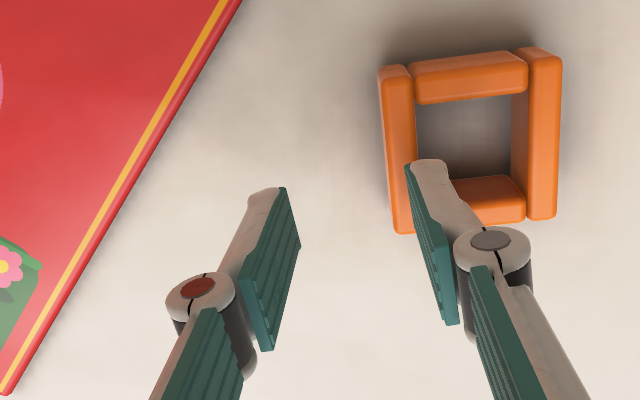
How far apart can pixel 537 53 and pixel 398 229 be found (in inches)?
3.05

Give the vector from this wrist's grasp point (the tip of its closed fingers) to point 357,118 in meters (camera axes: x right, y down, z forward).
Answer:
(0.005, -0.042, 0.041)

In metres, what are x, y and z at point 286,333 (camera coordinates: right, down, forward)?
(-0.016, 0.063, 0.256)

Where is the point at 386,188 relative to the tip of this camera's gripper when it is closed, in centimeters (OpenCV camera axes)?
(1.8, -1.4, 5.2)

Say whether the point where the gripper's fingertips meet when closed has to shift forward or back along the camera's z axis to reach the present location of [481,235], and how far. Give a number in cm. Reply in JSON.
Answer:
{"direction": "back", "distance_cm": 4.7}

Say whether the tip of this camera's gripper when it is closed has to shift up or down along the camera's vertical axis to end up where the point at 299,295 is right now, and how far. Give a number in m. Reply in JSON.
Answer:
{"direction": "down", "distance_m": 0.034}

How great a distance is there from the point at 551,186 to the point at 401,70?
0.07m

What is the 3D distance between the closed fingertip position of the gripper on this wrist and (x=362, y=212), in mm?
58

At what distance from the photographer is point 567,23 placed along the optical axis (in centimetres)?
19.6

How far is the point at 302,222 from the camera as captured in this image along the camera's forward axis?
232mm

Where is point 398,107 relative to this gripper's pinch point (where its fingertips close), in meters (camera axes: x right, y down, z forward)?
(0.017, -0.041, 0.012)

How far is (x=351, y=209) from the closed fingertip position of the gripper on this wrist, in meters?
0.06

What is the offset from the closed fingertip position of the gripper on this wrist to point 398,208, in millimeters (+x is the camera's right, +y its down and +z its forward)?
(19, -7, 27)

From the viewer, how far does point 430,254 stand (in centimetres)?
13.4

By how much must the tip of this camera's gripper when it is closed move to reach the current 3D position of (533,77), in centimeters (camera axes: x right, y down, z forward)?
(6.1, -5.0, 0.7)

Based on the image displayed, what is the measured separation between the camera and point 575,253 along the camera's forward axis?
0.23 meters

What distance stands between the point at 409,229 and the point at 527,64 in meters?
0.07

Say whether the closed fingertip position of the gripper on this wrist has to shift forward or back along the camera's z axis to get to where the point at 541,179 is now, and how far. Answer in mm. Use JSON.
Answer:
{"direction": "forward", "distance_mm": 20}

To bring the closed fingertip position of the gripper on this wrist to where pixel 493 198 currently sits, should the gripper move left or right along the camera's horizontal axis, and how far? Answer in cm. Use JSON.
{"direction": "right", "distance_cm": 5.4}

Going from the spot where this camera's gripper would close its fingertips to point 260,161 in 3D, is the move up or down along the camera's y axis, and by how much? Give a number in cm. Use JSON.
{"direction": "up", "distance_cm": 2.5}
